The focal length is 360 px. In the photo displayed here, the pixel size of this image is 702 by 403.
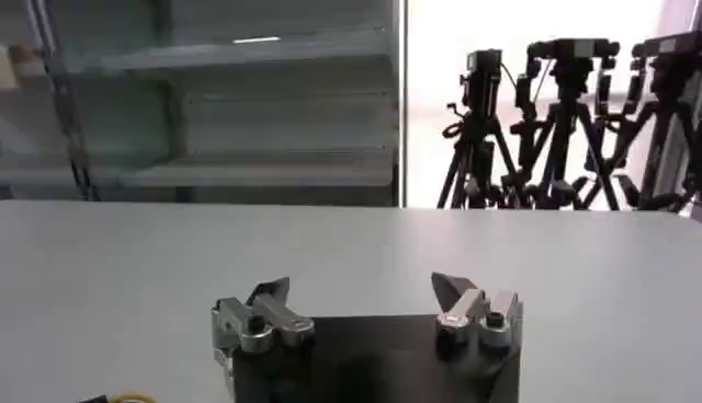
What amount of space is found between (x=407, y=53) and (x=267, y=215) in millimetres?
984

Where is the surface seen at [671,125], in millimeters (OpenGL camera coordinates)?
(925, 243, -1051)

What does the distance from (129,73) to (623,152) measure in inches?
67.02

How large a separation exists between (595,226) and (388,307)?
338 millimetres

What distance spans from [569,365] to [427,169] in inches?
47.03

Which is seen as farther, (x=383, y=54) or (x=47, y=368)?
(x=383, y=54)

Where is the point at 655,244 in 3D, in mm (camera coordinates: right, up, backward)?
(351, -42, -421)

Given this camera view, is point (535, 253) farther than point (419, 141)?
No

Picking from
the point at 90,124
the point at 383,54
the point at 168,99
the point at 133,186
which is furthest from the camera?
the point at 168,99

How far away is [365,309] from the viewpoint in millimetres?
322

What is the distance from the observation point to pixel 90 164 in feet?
3.63

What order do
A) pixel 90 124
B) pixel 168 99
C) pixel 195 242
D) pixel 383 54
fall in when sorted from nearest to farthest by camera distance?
pixel 195 242 → pixel 383 54 → pixel 90 124 → pixel 168 99

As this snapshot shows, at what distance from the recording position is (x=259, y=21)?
4.422 ft

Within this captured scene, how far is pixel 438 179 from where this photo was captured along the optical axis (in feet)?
4.65

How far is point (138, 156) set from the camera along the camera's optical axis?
4.265 ft

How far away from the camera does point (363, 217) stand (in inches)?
21.66

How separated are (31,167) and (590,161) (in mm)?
2025

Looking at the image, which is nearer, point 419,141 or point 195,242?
point 195,242

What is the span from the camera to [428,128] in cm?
136.2

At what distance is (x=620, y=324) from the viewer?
28.7 centimetres

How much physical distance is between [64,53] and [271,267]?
1076mm

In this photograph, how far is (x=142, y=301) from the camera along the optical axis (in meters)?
0.35

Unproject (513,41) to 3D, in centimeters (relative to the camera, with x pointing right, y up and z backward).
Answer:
(60.7, 64.2, -138.1)
